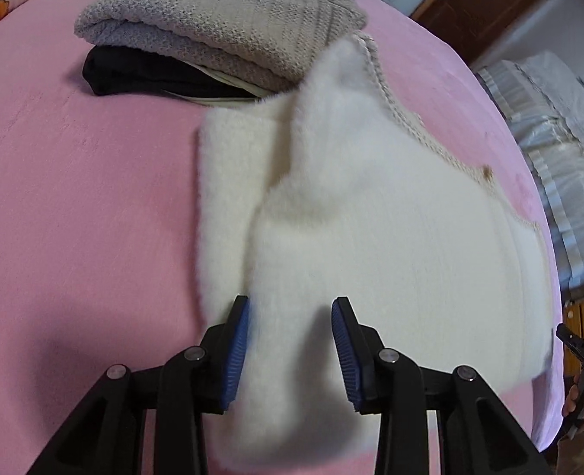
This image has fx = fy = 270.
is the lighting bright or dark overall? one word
bright
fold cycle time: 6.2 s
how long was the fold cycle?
6.2 s
Of the spot at pixel (99,197) and the spot at pixel (441,341), which lies nearer to the camera?
The spot at pixel (99,197).
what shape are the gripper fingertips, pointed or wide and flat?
pointed, tapering to narrow tips
What's the depth to the spot at pixel (208,363), in centimeters?
7.3 cm.
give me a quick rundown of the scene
A cream-white piece of fabric lies folded on a pink surface, with a black two-finger gripper reaching in from the bottom. A folded grey textured fabric with something black under it sits at the top left. Patterned material shows along the right edge.
Tell me how far into the scene the white sweater @ (377,226) sits, measured from the camera. (in centimeters)
17.6 cm.
Between the spot at pixel (93,304) and the spot at pixel (289,77), how much farther out is the latter, in centimeters?
7.5 cm.
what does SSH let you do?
log in to a remote machine securely
